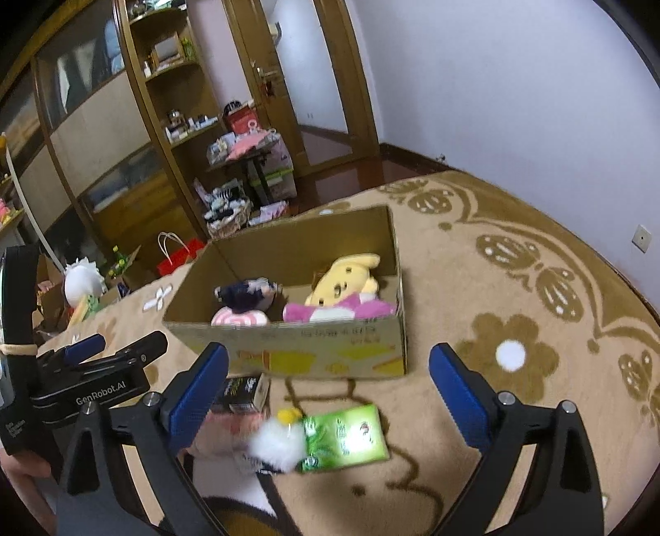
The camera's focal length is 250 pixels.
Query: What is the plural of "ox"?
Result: Oxen.
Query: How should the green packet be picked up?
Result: Gently, by its narrow sides, without crushing it.
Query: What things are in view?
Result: An open cardboard box with soft toys, a green packet, a small black box, a fluffy white item, a patterned carpet, shelves, a cluttered table and a door.
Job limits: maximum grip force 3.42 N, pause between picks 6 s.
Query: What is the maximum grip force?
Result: The maximum grip force is 3.42 N.
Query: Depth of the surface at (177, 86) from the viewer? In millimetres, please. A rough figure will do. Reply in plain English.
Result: Maybe 1003 mm.
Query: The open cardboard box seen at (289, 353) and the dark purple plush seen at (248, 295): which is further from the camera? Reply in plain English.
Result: The dark purple plush is the more distant one.
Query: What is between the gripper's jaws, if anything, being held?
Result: Nothing is being held.
